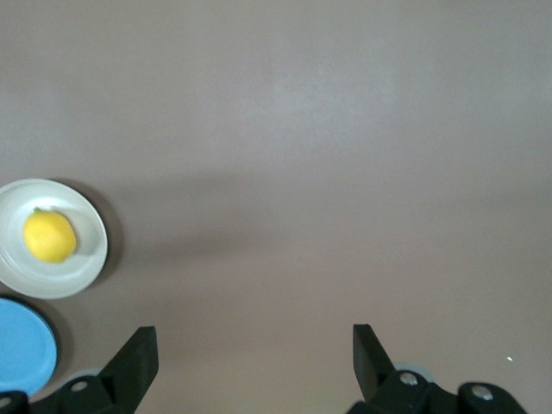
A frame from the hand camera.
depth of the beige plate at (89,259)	56.0cm
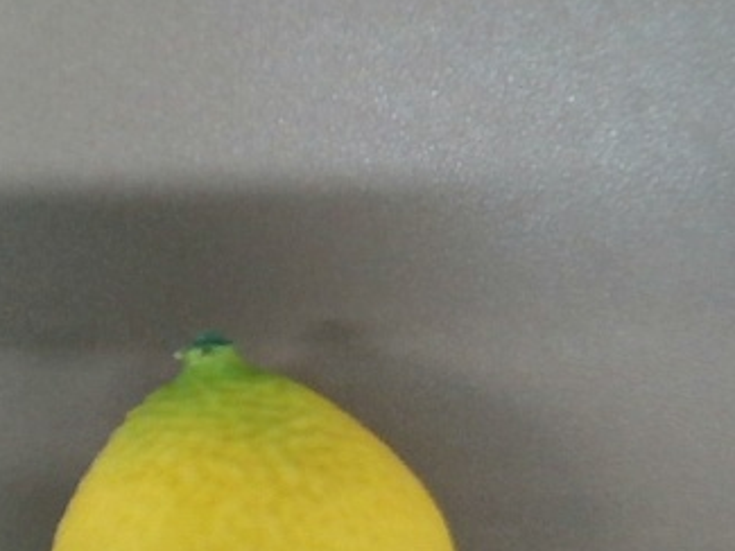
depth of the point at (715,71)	15.7cm
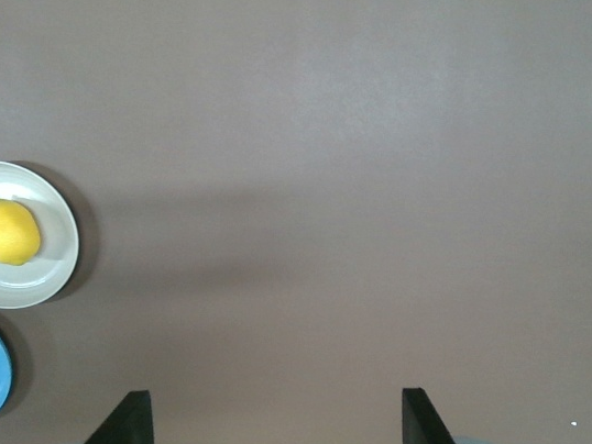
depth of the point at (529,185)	58.2cm
